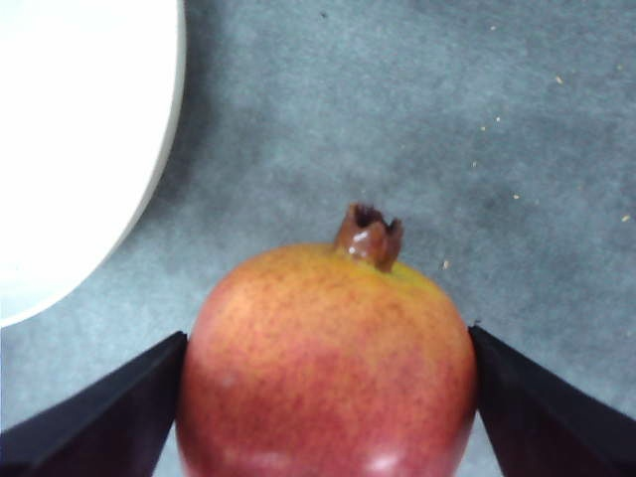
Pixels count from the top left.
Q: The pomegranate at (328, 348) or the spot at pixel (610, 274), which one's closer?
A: The pomegranate at (328, 348).
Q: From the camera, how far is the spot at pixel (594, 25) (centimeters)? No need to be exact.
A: ~13 cm.
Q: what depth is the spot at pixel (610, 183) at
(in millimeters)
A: ~132 mm.
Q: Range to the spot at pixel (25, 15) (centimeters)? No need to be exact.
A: ~16 cm.
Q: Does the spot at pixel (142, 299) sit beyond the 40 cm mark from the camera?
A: No.
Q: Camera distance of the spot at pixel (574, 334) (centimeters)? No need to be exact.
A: ~14 cm.
